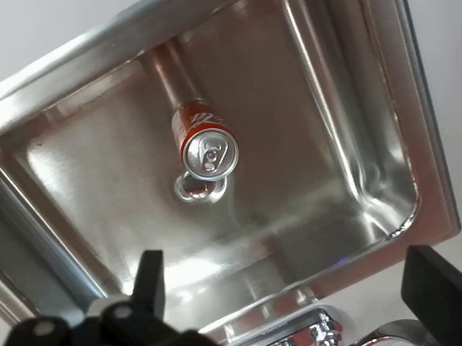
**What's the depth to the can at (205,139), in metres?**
0.420

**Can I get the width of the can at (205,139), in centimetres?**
5.0

